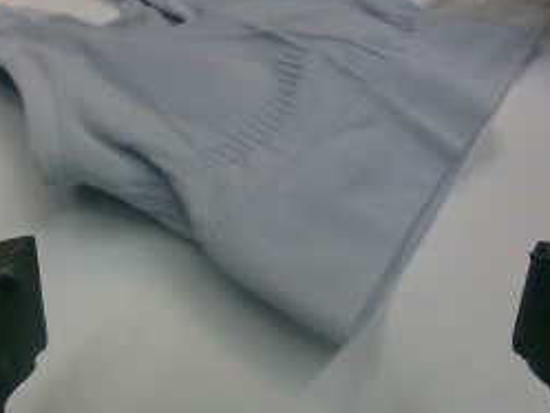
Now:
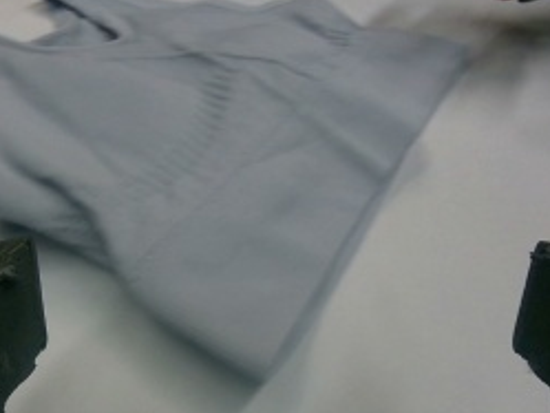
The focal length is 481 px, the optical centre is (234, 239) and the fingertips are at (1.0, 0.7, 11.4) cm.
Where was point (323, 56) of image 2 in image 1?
[390, 40]
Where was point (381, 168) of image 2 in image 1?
[453, 148]
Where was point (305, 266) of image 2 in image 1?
[378, 240]
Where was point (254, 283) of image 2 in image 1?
[330, 253]
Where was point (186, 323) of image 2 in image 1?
[266, 285]
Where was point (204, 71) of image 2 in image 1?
[275, 50]
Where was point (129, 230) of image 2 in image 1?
[207, 197]
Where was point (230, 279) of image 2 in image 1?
[307, 247]
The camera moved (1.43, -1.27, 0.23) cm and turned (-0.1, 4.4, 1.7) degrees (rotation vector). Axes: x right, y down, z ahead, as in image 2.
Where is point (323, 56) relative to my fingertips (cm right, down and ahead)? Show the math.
Same point in image 1: (390, 40)
Lens distortion: small
With the camera's turn undone = (390, 40) rotated by (0.1, -4.4, -1.7) degrees = (344, 39)
Shift in x = 344 - 323 = 21 px
Pixels from centre = 344 - 234 = 110 px
Depth = (focal length * move right - pixels from centre * move ahead) / shift = (481 * 1.43 - 110 * 0.23) / 21 = (687.83 - 25.3) / 21 = 662.53 / 21 = 31.5 cm
Right of the camera = (x - centre x) * depth / focal length = (323 - 234) * 31.5 / 481 = 5.8 cm
Down from the camera = (y - centre y) * depth / focal length = (56 - 239) * 31.5 / 481 = -12.0 cm
Offset = (right, down, depth) - fingertips = (5.8, -12.0, 31.5) - (1.0, 0.7, 11.4) = (4.8, -12.7, 20.1) cm
Would the fingertips close on that exact spot? no
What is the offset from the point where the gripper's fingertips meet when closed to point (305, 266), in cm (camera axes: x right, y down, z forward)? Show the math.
Same point in image 1: (378, 240)
Lens distortion: small
With the camera's turn undone = (378, 240) rotated by (0.1, -4.4, -1.7) degrees = (339, 236)
Shift in x = 339 - 305 = 34 px
Pixels from centre = 339 - 234 = 105 px
Depth = (focal length * move right - pixels from centre * move ahead) / shift = (481 * 1.43 - 105 * 0.23) / 34 = (687.83 - 24.15) / 34 = 663.68 / 34 = 19.5 cm
Right of the camera = (x - centre x) * depth / focal length = (305 - 234) * 19.5 / 481 = 2.9 cm
Down from the camera = (y - centre y) * depth / focal length = (266 - 239) * 19.5 / 481 = 1.1 cm
Offset = (right, down, depth) - fingertips = (2.9, 1.1, 19.5) - (1.0, 0.7, 11.4) = (1.9, 0.4, 8.1) cm
Would the fingertips close on that exact spot? no
